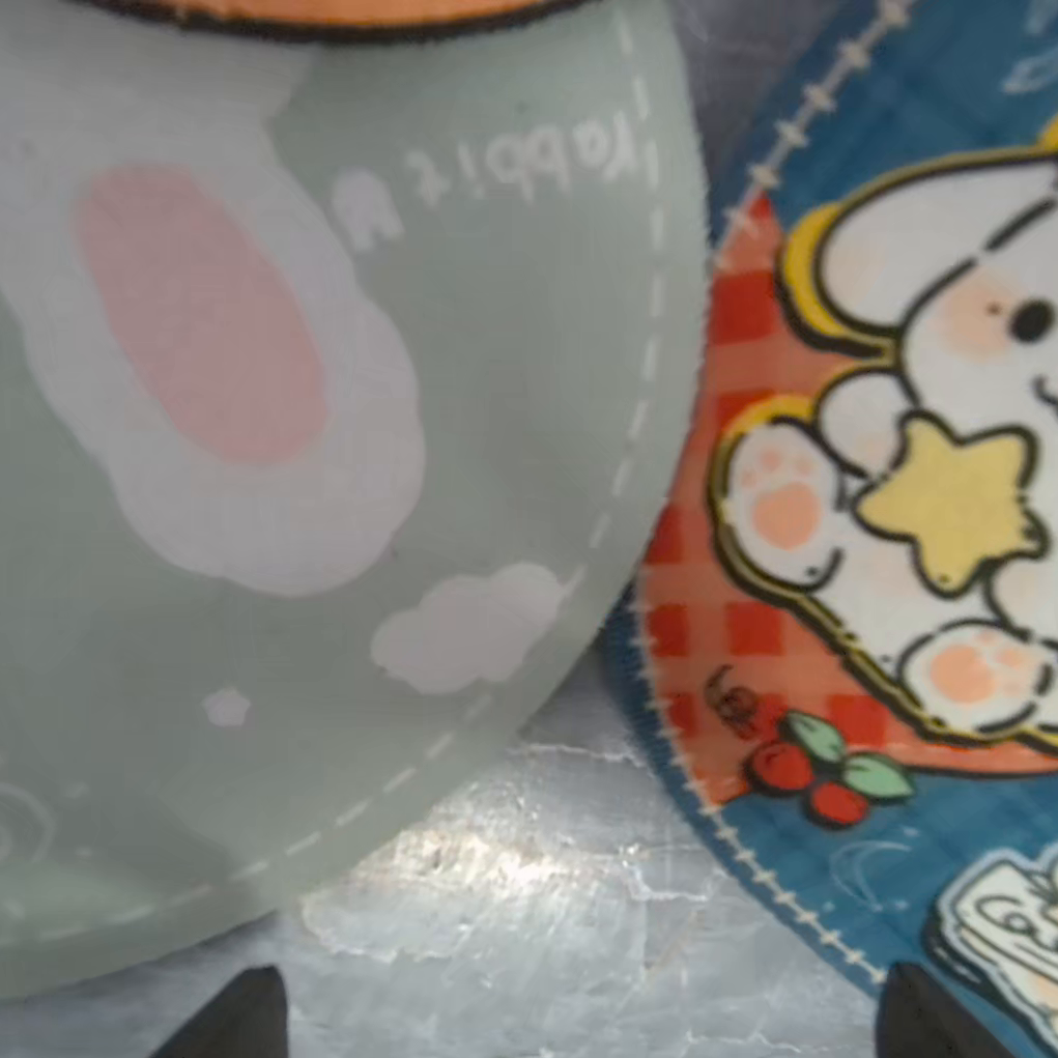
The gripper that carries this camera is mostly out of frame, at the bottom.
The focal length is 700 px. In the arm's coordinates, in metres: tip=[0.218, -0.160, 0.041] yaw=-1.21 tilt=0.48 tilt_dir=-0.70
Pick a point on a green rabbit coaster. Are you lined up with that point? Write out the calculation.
Green rabbit coaster: at (101, 540)
Going straight down, the gripper lands at: (490, 886)
Offset right in the picture ≈ -0.049 m
Offset up in the picture ≈ 0.059 m
Picture right, in the arm's axes = (cos(yaw), sin(yaw)) = (cos(-1.21), sin(-1.21)) = (0.353, -0.936)
Picture up, in the arm's axes = (-sin(yaw), cos(yaw)) = (0.936, 0.353)
Move = offset right * picture right + offset up * picture up = -0.049 * (0.353, -0.936) + 0.059 * (0.936, 0.353) = (0.038, 0.067) m
Goal = tip + move = (0.218, -0.160) + (0.038, 0.067) = (0.256, -0.093) m
Distance to move = sqrt(0.038^2 + 0.067^2) = 0.077 m
Lined up (within 0.02 m)? 0.077 >= 0.02, so no
